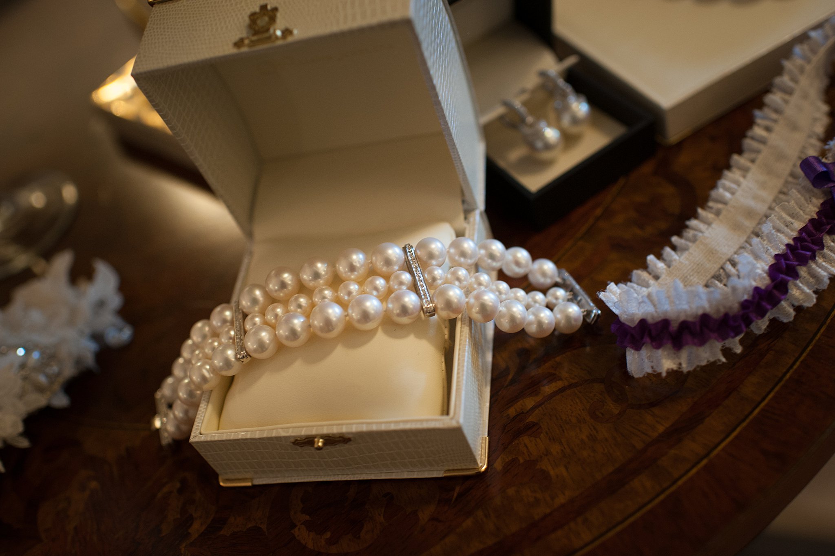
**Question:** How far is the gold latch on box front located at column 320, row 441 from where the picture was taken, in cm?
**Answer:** 24.3 cm

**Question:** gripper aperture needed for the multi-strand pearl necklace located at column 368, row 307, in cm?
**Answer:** 2.6 cm

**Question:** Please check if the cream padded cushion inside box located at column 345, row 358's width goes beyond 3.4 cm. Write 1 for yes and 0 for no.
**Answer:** 1

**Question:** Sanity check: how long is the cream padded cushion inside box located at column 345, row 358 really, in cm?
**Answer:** 9.3 cm

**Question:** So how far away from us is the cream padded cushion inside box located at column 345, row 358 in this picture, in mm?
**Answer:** 257 mm

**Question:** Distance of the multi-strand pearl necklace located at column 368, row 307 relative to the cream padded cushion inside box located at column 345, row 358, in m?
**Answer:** 0.018 m

